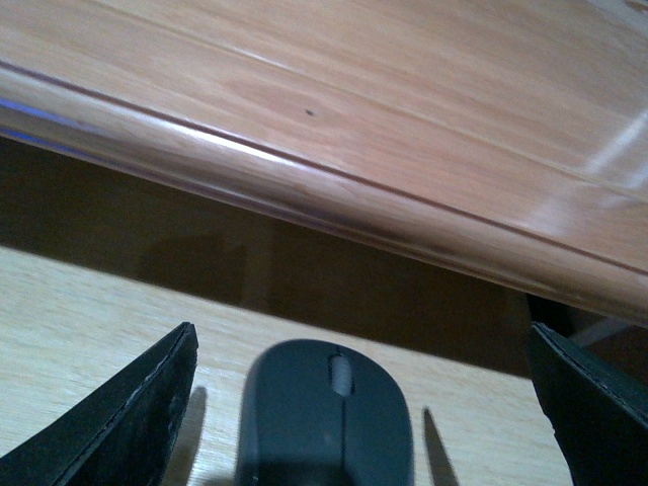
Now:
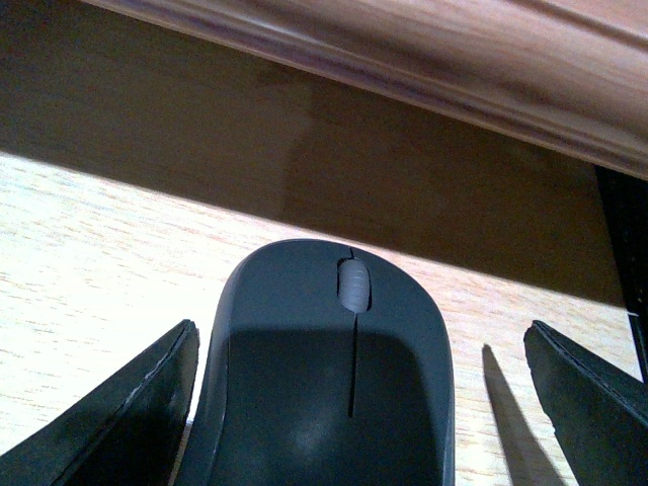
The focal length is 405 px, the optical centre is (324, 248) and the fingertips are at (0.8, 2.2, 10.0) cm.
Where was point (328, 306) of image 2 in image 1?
[324, 392]
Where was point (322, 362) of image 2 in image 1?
[321, 432]
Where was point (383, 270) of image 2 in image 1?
[362, 363]
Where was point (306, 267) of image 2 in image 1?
[307, 363]
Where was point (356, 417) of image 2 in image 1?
[344, 470]
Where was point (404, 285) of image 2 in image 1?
[377, 374]
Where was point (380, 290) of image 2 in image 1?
[360, 378]
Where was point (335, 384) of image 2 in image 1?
[330, 447]
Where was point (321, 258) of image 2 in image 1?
[316, 355]
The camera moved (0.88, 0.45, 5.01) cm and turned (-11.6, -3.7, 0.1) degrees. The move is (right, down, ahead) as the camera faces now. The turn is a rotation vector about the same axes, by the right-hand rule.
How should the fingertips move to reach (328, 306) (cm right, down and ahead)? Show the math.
In image 1: (324, 392)
Lens distortion: small
Corrected for the turn = (324, 392) rotated by (11.6, 3.7, -0.1) degrees = (350, 305)
Disparity in x = 350 - 328 = 22 px
Pixels from centre = 350 - 324 = 26 px
Depth = (focal length * move right - pixels from centre * move ahead) / disparity = (405 * 0.88 - 26 * 5.01) / 22 = (356.4 - 130.26) / 22 = 226.14 / 22 = 10.3 cm
Right of the camera = (x - centre x) * depth / focal length = (328 - 324) * 10.3 / 405 = 0.1 cm
Down from the camera = (y - centre y) * depth / focal length = (306 - 248) * 10.3 / 405 = 1.5 cm
Offset = (right, down, depth) - fingertips = (0.1, 1.5, 10.3) - (0.8, 2.2, 10.0) = (-0.7, -0.7, 0.3) cm
Is that point where the fingertips would close? maybe
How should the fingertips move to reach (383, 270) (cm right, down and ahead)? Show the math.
In image 1: (362, 363)
Lens distortion: small
Corrected for the turn = (362, 363) rotated by (11.6, 3.7, -0.1) degrees = (387, 279)
Disparity in y = 279 - 270 = 9 px, too small to triangulate
Depth by eye ≈ 10.7 cm
Right of the camera = (x - centre x) * depth / focal length = (383 - 324) * 10.7 / 405 = 1.6 cm
Down from the camera = (y - centre y) * depth / focal length = (270 - 248) * 10.7 / 405 = 0.6 cm
Offset = (right, down, depth) - fingertips = (1.6, 0.6, 10.7) - (0.8, 2.2, 10.0) = (0.8, -1.6, 0.7) cm
Is that point where the fingertips would close? maybe
